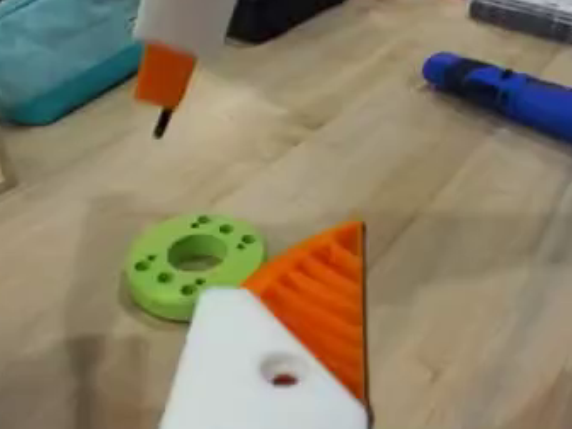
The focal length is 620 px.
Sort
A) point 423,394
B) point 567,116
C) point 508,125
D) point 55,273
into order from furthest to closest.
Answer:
1. point 508,125
2. point 567,116
3. point 55,273
4. point 423,394

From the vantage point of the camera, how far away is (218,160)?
534mm

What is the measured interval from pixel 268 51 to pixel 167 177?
0.269 metres

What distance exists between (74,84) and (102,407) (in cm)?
35.2

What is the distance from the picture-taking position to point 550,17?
29.14 inches

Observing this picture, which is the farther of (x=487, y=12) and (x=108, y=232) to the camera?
(x=487, y=12)

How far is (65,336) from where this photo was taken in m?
0.382

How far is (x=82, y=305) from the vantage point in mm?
401

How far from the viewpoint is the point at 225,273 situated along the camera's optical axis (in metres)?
0.392

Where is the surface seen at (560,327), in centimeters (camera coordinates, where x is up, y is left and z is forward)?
(-7.2, -17.4, 37.5)

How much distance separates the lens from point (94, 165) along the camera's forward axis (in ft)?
1.743

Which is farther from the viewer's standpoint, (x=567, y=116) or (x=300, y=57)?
(x=300, y=57)

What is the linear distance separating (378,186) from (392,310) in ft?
0.457

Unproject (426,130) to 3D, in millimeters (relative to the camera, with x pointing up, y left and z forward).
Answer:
(80, -133, 576)

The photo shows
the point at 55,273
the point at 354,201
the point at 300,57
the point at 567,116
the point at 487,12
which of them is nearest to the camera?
the point at 55,273

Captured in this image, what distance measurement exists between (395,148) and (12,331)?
32.9cm

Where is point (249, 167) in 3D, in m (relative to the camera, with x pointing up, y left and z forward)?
(0.039, 0.029, 0.527)

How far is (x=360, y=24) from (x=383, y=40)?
55mm

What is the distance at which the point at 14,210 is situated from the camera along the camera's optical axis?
0.483 metres

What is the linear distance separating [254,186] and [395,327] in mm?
181

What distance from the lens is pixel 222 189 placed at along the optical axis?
50.0 centimetres

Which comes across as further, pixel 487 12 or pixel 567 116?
pixel 487 12

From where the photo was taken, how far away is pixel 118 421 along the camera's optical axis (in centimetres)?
33.3
